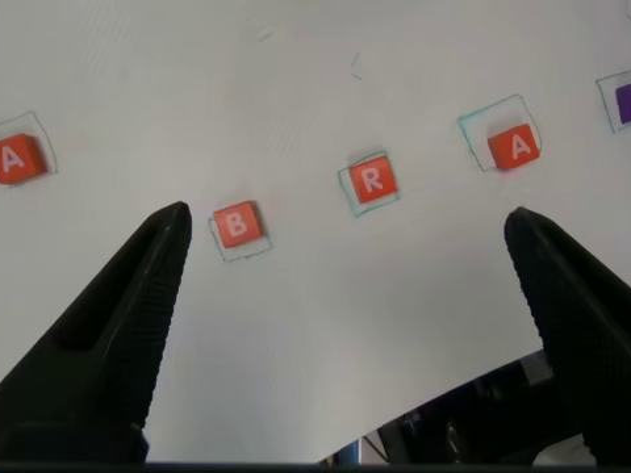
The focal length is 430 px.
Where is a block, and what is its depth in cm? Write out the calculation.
Position in the image: (13, 153)
Edges: (8, 138), (23, 180)
Span in the image = √((23 − 8)² + (180 − 138)²) = 45 px
Real span ≈ 3.2 cm
Distance = focal length × real span ÷ span in the image = 430 × 3.2 ÷ 45 = 30.6 cm
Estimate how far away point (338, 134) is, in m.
0.336
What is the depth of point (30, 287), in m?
0.329
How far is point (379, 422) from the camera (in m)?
0.351
